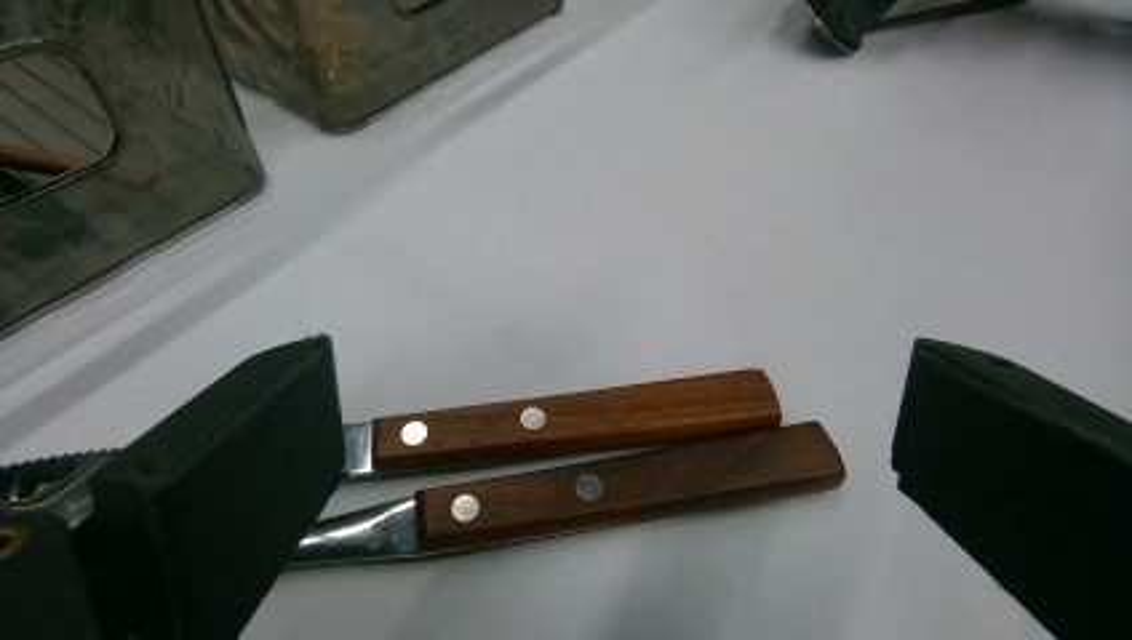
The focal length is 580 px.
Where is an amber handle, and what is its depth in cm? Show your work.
Location: (772, 462)
Edge pixels: (417, 524), (835, 452)
Size in the image = sqrt((835 - 417)**2 + (524 - 452)**2) = 424 px
Actual size ~ 9.6 cm
Depth = focal length * actual size / size in the image = 580 * 9.6 / 424 = 13.1 cm
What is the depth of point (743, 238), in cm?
19.6
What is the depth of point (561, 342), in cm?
16.3
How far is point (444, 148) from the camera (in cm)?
21.4
